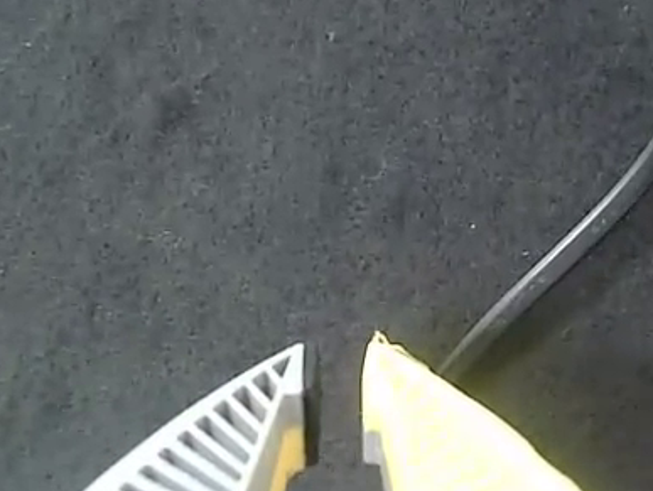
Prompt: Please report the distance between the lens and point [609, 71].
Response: 16.0 centimetres

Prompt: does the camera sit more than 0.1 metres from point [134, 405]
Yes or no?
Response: Yes

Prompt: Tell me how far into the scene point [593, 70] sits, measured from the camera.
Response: 16.1 centimetres

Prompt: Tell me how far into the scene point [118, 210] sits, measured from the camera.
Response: 17.9 centimetres

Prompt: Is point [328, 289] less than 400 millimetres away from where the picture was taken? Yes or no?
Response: Yes

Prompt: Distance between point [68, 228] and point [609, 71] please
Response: 12.6 centimetres

